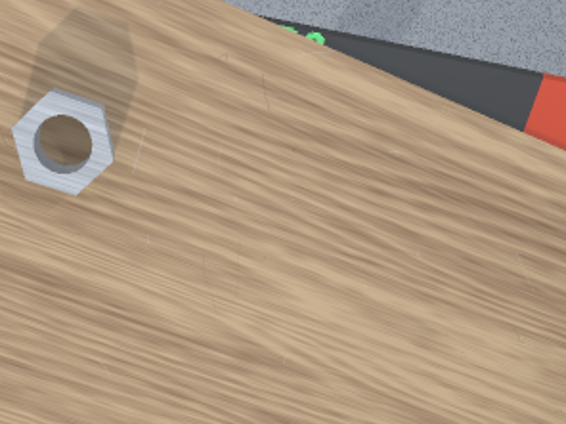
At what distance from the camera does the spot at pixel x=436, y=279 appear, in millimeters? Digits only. 293
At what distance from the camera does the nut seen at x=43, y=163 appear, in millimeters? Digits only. 234
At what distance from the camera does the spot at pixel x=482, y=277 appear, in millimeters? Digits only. 297
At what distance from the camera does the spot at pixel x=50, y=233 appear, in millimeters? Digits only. 254
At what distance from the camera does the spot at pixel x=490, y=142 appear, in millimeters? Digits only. 283
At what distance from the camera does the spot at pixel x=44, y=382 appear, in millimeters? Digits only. 268
